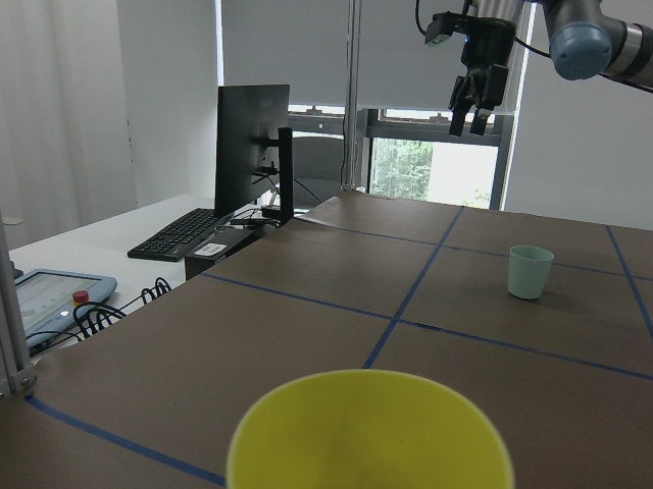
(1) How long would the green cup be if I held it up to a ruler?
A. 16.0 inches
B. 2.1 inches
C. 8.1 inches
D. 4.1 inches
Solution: D.
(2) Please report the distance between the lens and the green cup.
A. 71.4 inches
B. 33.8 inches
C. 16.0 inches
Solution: B.
